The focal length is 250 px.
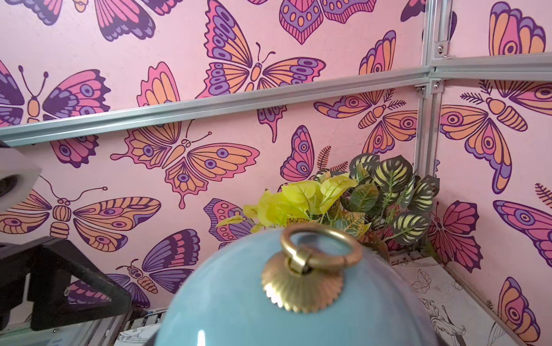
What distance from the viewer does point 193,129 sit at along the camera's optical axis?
1.620 ft

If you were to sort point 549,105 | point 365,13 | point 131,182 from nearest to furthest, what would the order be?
point 549,105 → point 365,13 → point 131,182

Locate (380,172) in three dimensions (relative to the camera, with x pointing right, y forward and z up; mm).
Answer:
(157, 358, 1)

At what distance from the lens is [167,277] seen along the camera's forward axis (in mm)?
596

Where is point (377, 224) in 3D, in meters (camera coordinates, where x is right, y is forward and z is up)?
(0.177, 0.414, -0.083)

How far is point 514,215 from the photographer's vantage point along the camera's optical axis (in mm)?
371

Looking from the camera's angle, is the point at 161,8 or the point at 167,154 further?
the point at 167,154

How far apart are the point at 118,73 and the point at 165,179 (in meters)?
0.191

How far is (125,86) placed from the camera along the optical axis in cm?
45.9

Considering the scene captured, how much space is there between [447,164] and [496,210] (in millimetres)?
127

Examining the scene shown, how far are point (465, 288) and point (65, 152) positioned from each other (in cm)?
81.4

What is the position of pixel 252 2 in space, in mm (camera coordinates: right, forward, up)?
(-39, 436, 274)

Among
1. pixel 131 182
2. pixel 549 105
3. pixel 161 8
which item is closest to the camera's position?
pixel 549 105

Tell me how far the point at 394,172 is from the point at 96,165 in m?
0.533

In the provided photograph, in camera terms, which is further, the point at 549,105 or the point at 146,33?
the point at 146,33

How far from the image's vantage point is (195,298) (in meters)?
0.068

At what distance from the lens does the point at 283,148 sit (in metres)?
0.523

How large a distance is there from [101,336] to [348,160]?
0.622 m

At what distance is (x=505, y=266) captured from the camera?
395 mm

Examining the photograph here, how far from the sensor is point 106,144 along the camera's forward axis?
488 millimetres

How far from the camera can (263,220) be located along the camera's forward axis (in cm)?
40.8

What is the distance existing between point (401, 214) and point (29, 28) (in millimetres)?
645
